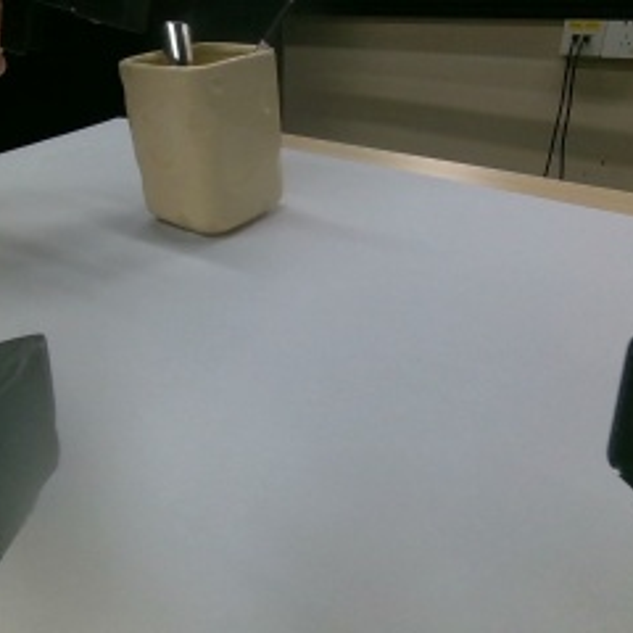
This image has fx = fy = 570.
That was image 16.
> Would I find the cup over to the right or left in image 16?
left
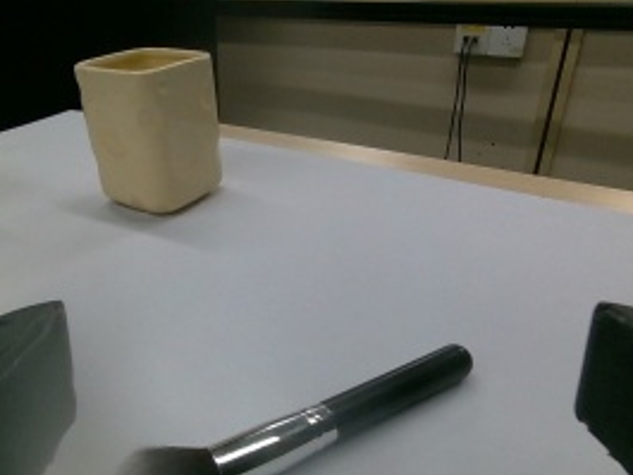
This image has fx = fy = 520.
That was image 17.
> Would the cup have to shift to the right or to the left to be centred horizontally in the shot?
right
